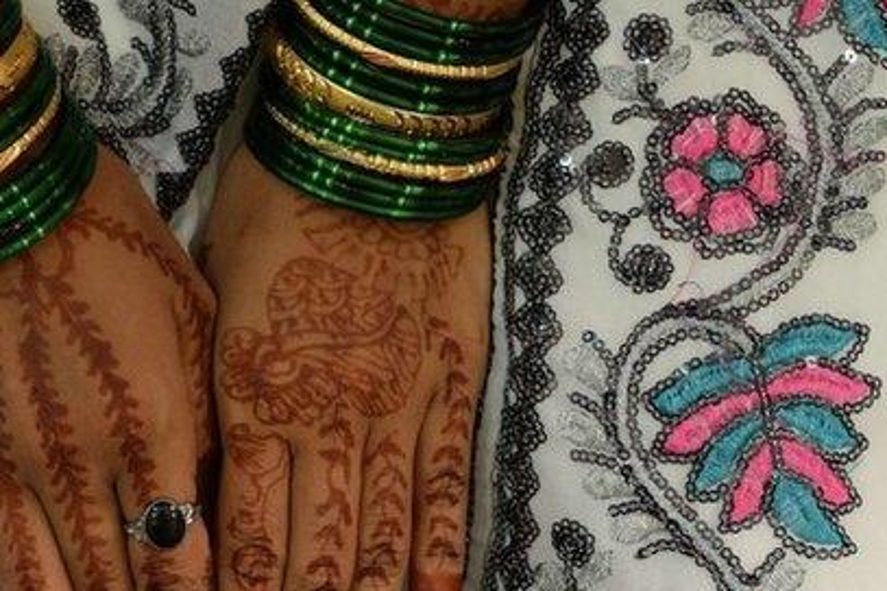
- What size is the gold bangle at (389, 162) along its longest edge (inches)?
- 2.4 in
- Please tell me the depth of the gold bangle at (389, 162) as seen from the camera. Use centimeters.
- 61.6 cm
